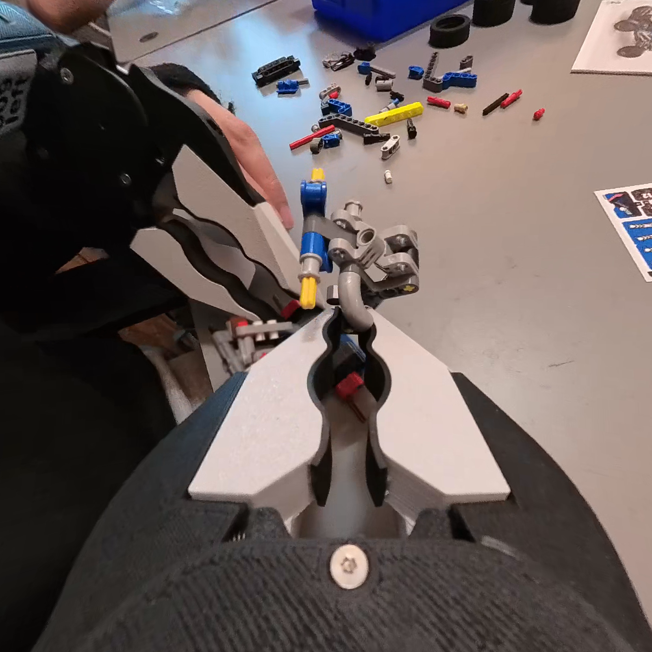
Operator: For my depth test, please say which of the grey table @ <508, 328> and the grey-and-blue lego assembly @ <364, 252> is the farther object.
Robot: the grey table
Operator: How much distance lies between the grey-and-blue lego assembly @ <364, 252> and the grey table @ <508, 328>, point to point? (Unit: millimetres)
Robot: around 117 millimetres
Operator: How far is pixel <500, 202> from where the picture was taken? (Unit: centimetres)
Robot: around 23.1 centimetres
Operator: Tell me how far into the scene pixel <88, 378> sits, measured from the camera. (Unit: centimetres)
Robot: around 23.7 centimetres
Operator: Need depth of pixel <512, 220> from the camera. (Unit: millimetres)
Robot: around 220 millimetres
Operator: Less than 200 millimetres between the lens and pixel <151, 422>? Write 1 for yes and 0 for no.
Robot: 0
